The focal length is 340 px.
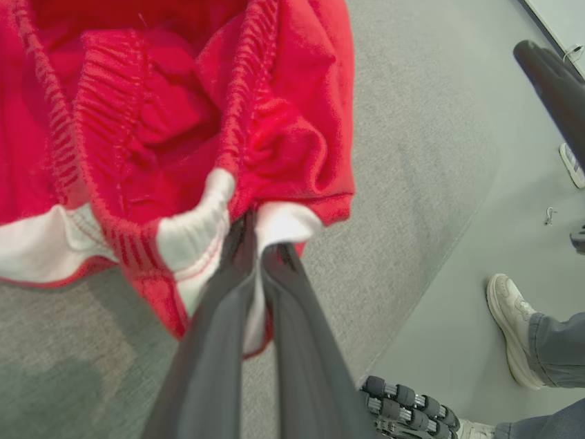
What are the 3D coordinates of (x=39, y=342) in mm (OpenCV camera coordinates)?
(-78, 39, 95)

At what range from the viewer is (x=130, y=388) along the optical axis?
0.11 m

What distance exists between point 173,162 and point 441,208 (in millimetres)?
241

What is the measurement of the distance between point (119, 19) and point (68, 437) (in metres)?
0.14

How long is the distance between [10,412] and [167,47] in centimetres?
12.5

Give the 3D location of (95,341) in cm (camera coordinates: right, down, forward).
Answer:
(-6.6, 4.1, 10.6)

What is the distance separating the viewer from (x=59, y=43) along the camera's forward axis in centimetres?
10.0

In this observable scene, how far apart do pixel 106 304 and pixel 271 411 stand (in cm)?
8.6

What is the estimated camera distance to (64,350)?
0.326ft

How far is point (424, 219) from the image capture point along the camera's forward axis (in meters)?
0.28

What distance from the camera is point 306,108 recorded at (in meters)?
0.11

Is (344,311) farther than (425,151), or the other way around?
(425,151)

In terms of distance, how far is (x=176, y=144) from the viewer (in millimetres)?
115

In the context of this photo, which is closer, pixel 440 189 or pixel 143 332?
pixel 143 332

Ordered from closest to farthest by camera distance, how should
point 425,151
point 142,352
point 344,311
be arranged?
point 142,352 → point 344,311 → point 425,151

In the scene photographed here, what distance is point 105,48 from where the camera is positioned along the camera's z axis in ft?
0.32

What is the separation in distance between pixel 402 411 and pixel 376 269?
0.850ft

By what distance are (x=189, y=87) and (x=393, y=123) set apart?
0.20 meters

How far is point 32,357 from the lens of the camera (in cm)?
9.3

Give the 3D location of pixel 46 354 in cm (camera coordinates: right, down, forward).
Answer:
(-7.6, 4.3, 9.6)

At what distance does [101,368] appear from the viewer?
0.347ft

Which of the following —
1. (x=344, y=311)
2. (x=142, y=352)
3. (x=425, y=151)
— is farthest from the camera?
(x=425, y=151)
